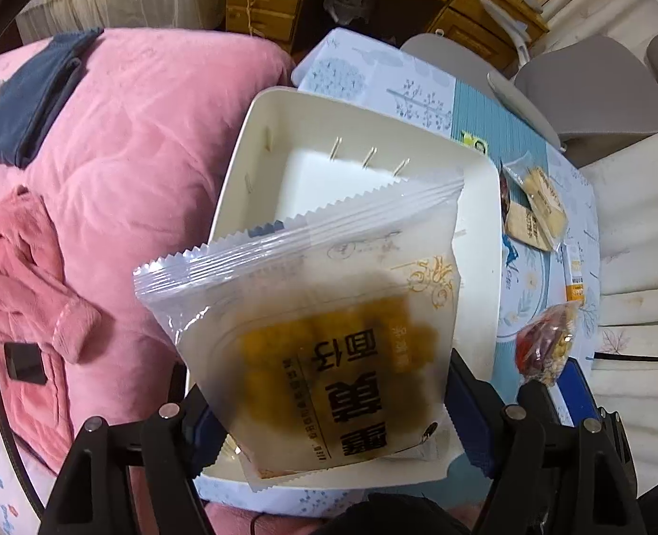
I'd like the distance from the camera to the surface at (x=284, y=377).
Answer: Close to 8.2 cm.
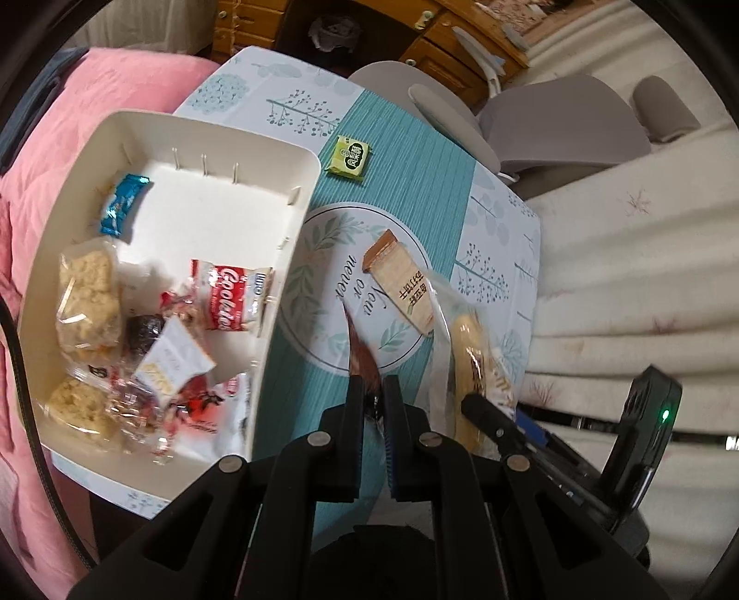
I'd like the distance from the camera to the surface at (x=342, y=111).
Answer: Close to 33.0 cm.
